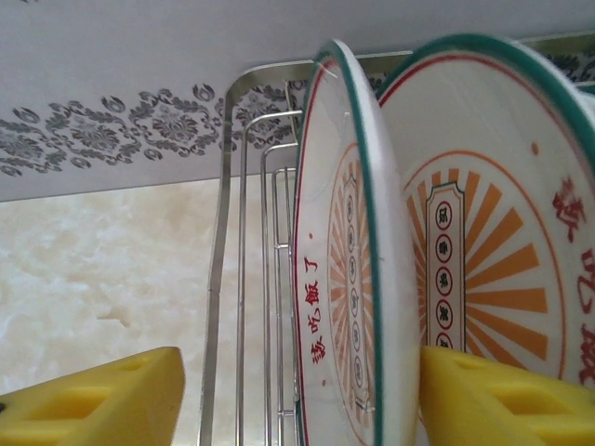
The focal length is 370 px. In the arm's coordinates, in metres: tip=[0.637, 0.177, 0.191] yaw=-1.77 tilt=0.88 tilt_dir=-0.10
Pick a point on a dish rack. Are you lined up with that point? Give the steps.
Dish rack: pixel (569, 44)
Going straight down, the gripper lands at: (329, 380)
Offset right in the picture ≈ 0.150 m
Offset up in the picture ≈ 0.173 m
Picture right, in the arm's axes = (cos(yaw), sin(yaw)) = (cos(-1.77), sin(-1.77)) = (-0.198, -0.980)
Picture up, in the arm's axes = (-sin(yaw), cos(yaw)) = (0.980, -0.198)
Move = offset right × picture right + offset up × picture up = 0.150 × (-0.198, -0.980) + 0.173 × (0.980, -0.198) = (0.140, -0.181) m
New position = tip + move = (0.637, 0.177) + (0.140, -0.181) = (0.777, -0.004) m
Length of the move = √(0.140² + (-0.181)²) = 0.229 m
Lined up (within 0.02 m)? 0.229 ≥ 0.02, so no
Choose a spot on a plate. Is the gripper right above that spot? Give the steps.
Plate: pixel (478, 92)
Going straight down, the gripper lands at: (329, 380)
Offset right in the picture ≈ 0.058 m
Offset up in the picture ≈ 0.080 m
Picture right, in the arm's axes = (cos(yaw), sin(yaw)) = (cos(-1.77), sin(-1.77)) = (-0.198, -0.980)
Picture up, in the arm's axes = (-sin(yaw), cos(yaw)) = (0.980, -0.198)
Move = offset right × picture right + offset up × picture up = 0.058 × (-0.198, -0.980) + 0.080 × (0.980, -0.198) = (0.067, -0.073) m
New position = tip + move = (0.637, 0.177) + (0.067, -0.073) = (0.704, 0.104) m
Length of the move = √(0.067² + (-0.073)²) = 0.099 m
Lined up (within 0.02 m)? 0.099 ≥ 0.02, so no
